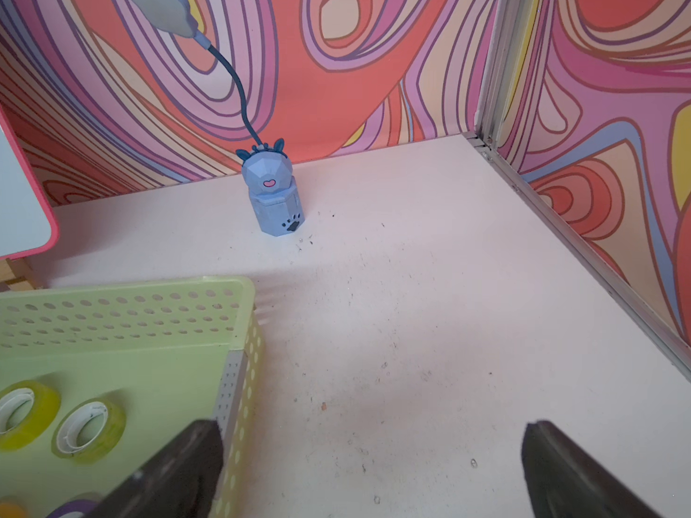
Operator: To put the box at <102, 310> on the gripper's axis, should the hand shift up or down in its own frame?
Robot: down
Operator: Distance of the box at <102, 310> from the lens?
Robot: ~27.5 centimeters
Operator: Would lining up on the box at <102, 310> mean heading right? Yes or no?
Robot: no
